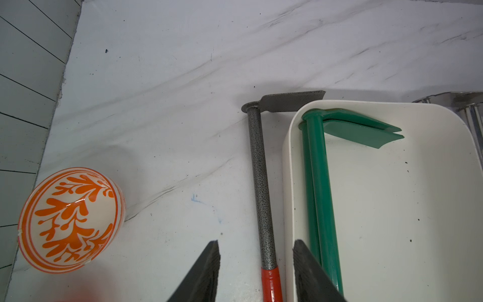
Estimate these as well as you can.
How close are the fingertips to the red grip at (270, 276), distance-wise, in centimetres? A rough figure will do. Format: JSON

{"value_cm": 18}

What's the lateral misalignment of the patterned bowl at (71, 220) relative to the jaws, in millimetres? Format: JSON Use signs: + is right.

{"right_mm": -244}

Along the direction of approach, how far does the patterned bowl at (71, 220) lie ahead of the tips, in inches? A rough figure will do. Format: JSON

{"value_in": 4}

